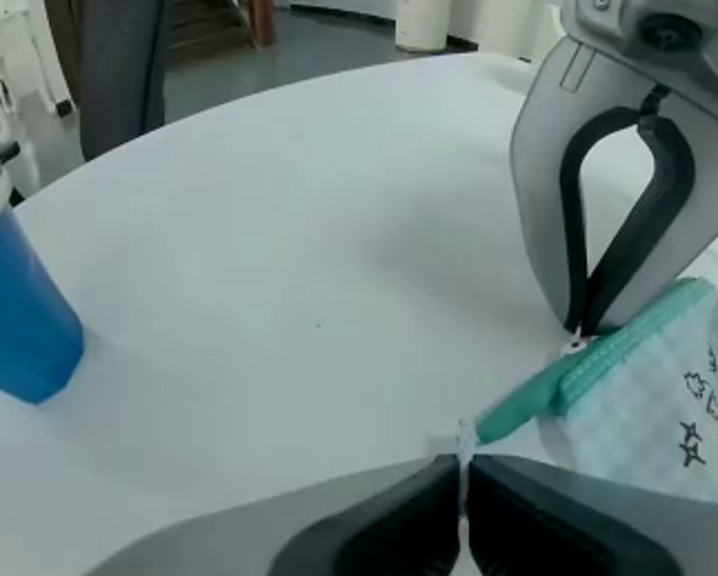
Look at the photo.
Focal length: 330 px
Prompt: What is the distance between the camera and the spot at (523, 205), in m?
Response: I'd estimate 0.113 m.

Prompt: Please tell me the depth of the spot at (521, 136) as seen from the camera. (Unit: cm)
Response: Looks like 10.3 cm.

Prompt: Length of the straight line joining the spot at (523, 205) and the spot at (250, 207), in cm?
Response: Roughly 15.6 cm in a straight line.

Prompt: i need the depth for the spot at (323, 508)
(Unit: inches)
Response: The spot at (323, 508) sits about 4.6 in away.

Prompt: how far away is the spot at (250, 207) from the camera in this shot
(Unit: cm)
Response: Maybe 20.3 cm.

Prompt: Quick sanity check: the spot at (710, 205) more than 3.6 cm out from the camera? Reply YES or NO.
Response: YES

